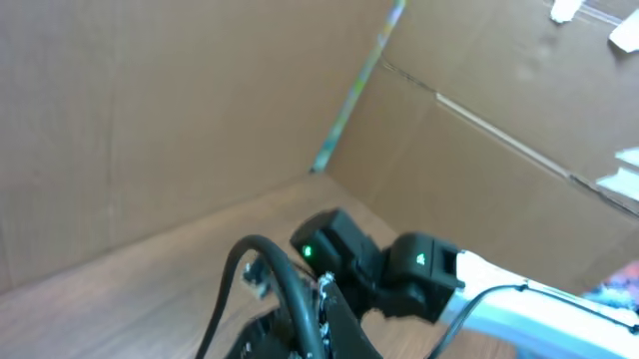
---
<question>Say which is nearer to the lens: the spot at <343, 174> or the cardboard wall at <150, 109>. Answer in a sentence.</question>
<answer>In this photo, of the spot at <343, 174> and the cardboard wall at <150, 109>, the one closer to the camera is the cardboard wall at <150, 109>.</answer>
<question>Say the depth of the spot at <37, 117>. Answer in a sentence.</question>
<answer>From the viewpoint of this photo, the spot at <37, 117> is 0.421 m away.</answer>
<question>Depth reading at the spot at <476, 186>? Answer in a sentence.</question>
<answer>From the viewpoint of this photo, the spot at <476, 186> is 0.910 m away.</answer>
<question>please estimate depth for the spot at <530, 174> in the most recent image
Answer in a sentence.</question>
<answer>The depth of the spot at <530, 174> in the most recent image is 0.823 m.</answer>
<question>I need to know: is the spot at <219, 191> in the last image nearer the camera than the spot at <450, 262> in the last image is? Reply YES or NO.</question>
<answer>NO</answer>
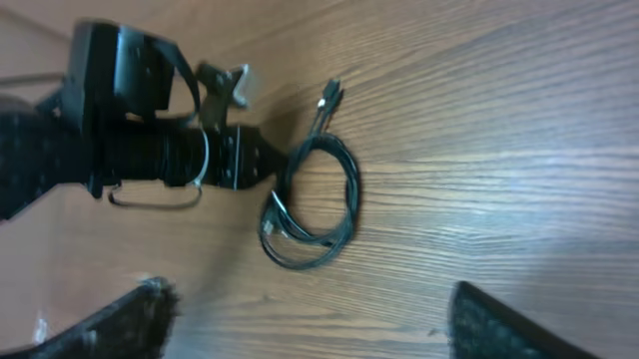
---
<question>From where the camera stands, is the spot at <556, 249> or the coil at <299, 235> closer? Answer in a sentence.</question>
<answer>Between the spot at <556, 249> and the coil at <299, 235>, the one closer to the camera is the spot at <556, 249>.</answer>
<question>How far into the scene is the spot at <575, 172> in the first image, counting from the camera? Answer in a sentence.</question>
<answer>From the lens, the spot at <575, 172> in the first image is about 0.766 m away.</answer>
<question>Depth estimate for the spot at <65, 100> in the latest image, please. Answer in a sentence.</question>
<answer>The camera is separated from the spot at <65, 100> in the latest image by 0.251 m.</answer>
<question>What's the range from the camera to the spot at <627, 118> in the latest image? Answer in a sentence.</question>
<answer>The distance from the camera to the spot at <627, 118> in the latest image comes out to 0.242 m.</answer>
